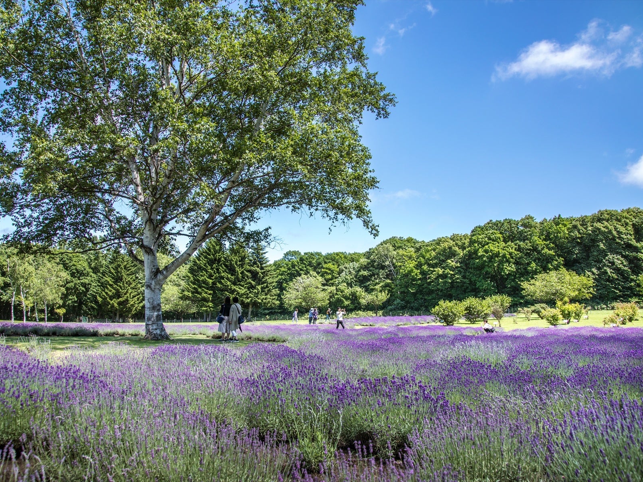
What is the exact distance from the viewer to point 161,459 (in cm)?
238

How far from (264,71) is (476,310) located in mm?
19841

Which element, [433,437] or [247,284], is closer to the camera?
[433,437]

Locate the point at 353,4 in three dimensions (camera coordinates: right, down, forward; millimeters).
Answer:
(1284, -9550, 14561)

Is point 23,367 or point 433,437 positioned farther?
point 23,367

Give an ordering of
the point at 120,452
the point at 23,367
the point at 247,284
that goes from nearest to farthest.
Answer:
1. the point at 120,452
2. the point at 23,367
3. the point at 247,284

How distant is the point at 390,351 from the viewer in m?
7.70

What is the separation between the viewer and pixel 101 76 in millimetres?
11507

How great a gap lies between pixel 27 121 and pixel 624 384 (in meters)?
15.6

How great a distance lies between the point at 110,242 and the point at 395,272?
54283 mm

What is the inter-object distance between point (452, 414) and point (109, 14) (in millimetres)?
14396

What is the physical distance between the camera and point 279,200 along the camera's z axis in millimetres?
13984

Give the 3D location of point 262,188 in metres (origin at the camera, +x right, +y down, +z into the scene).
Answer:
(-2.27, -2.00, 13.72)

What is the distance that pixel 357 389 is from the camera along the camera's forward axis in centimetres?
397

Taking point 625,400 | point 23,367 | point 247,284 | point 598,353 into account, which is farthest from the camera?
point 247,284

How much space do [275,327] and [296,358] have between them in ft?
46.4

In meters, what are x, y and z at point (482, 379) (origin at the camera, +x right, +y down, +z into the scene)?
(1.94, 1.67, 4.42)

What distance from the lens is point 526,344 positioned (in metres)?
8.63

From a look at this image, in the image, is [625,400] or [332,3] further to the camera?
[332,3]

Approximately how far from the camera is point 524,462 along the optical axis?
98.9 inches

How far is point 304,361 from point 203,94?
36.9 feet

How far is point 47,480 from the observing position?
254 cm

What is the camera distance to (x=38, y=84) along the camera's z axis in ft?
37.3
